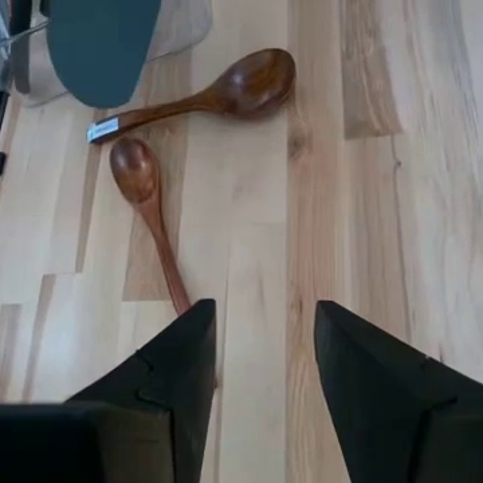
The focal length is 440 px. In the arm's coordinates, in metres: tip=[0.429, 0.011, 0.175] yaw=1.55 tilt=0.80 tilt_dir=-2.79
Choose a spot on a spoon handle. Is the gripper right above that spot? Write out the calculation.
Spoon handle: pixel (125, 121)
Spot straight below the gripper: (348, 376)
Gap right in the image ~ -0.173 m
Gap up in the image ~ 0.223 m
Image right, in the arm's axes = (cos(yaw), sin(yaw)) = (cos(1.55), sin(1.55)) = (0.021, 1.000)
Image up, in the arm's axes = (-sin(yaw), cos(yaw)) = (-1.000, 0.021)
Move = gap right * image right + gap up * image up = -0.173 * (0.021, 1.000) + 0.223 * (-1.000, 0.021) = (-0.227, -0.168) m
Target = tip + move = (0.429, 0.011) + (-0.227, -0.168) = (0.202, -0.157) m
Distance to move = sqrt((-0.227)**2 + (-0.168)**2) = 0.282 m
Lined up (within 0.02 m)? 0.282 >= 0.02, so no
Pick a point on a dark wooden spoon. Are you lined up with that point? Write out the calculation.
Dark wooden spoon: pixel (250, 91)
Spot straight below the gripper: (348, 376)
Gap right in the image ~ -0.052 m
Gap up in the image ~ 0.215 m
Image right, in the arm's axes = (cos(yaw), sin(yaw)) = (cos(1.55), sin(1.55)) = (0.021, 1.000)
Image up, in the arm's axes = (-sin(yaw), cos(yaw)) = (-1.000, 0.021)
Move = gap right * image right + gap up * image up = -0.052 * (0.021, 1.000) + 0.215 * (-1.000, 0.021) = (-0.216, -0.047) m
Target = tip + move = (0.429, 0.011) + (-0.216, -0.047) = (0.213, -0.036) m
Distance to move = sqrt((-0.216)**2 + (-0.047)**2) = 0.221 m
Lined up (within 0.02 m)? 0.221 >= 0.02, so no
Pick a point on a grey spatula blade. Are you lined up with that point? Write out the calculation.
Grey spatula blade: pixel (98, 28)
Spot straight below the gripper: (348, 376)
Gap right in the image ~ -0.149 m
Gap up in the image ~ 0.247 m
Image right, in the arm's axes = (cos(yaw), sin(yaw)) = (cos(1.55), sin(1.55)) = (0.021, 1.000)
Image up, in the arm's axes = (-sin(yaw), cos(yaw)) = (-1.000, 0.021)
Move = gap right * image right + gap up * image up = -0.149 * (0.021, 1.000) + 0.247 * (-1.000, 0.021) = (-0.250, -0.144) m
Target = tip + move = (0.429, 0.011) + (-0.250, -0.144) = (0.179, -0.133) m
Distance to move = sqrt((-0.250)**2 + (-0.144)**2) = 0.289 m
Lined up (within 0.02 m)? 0.289 >= 0.02, so no
